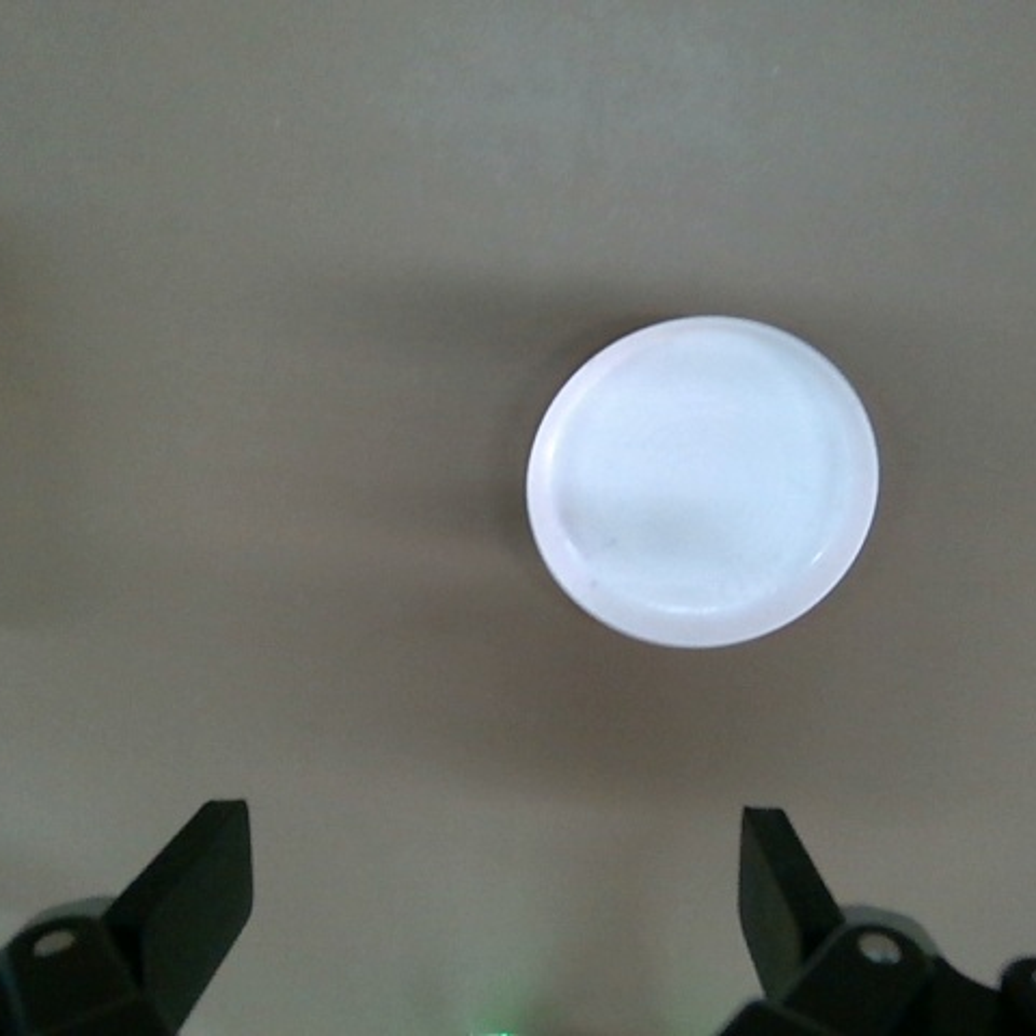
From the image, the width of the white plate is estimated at 18.5 cm.
